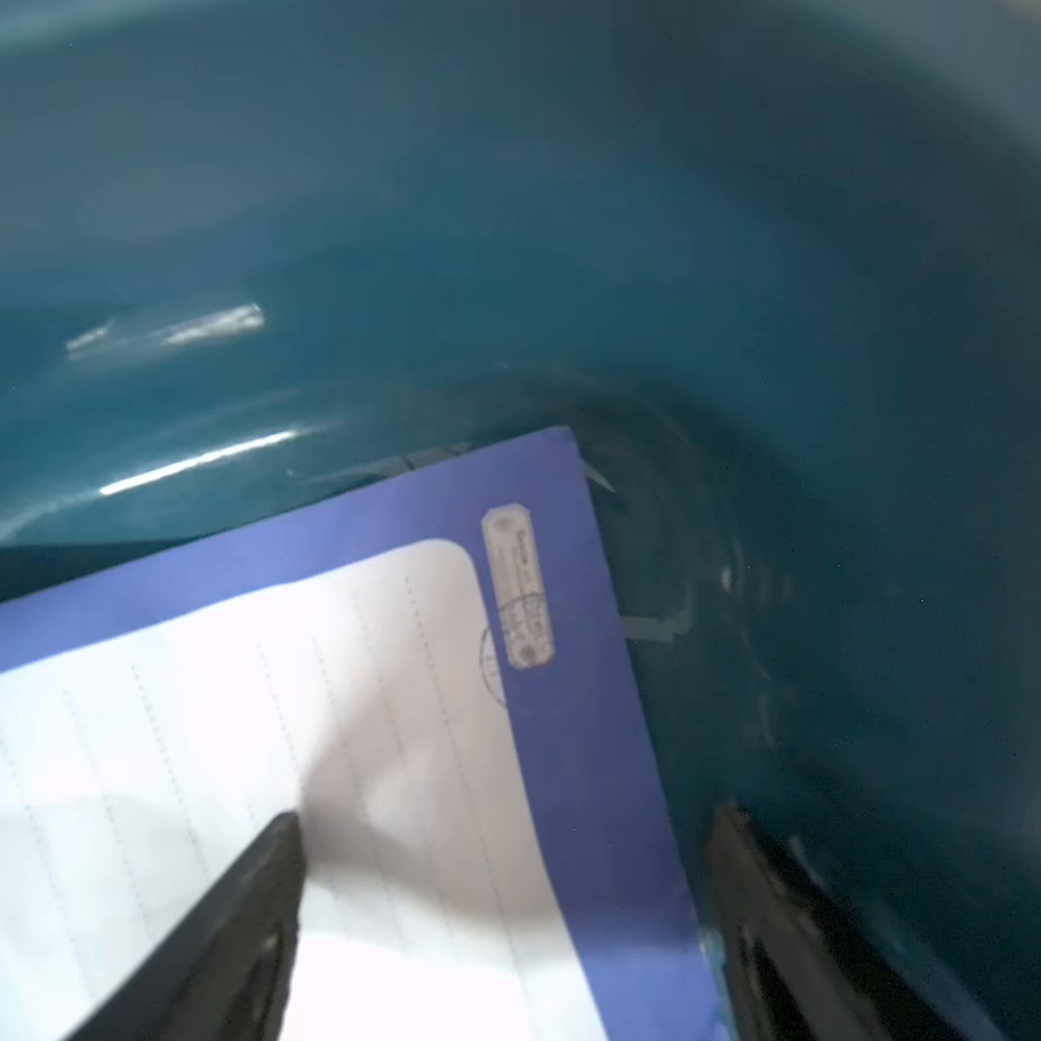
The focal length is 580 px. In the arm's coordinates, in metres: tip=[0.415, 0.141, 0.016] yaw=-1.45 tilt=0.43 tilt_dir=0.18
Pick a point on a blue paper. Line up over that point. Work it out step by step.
Blue paper: pixel (219, 721)
Where the gripper would land: (517, 840)
Offset right in the image: about -0.047 m
Offset up in the image: about 0.020 m
Image right, in the arm's axes = (cos(yaw), sin(yaw)) = (cos(-1.45), sin(-1.45)) = (0.121, -0.993)
Image up, in the arm's axes = (-sin(yaw), cos(yaw)) = (0.993, 0.121)
Move = offset right * image right + offset up * image up = -0.047 * (0.121, -0.993) + 0.020 * (0.993, 0.121) = (0.014, 0.049) m
Goal = tip + move = (0.415, 0.141) + (0.014, 0.049) = (0.429, 0.190) m
Length of the move = sqrt(0.014^2 + 0.049^2) = 0.051 m
Lined up already (within 0.02 m)? 0.051 >= 0.02, so no
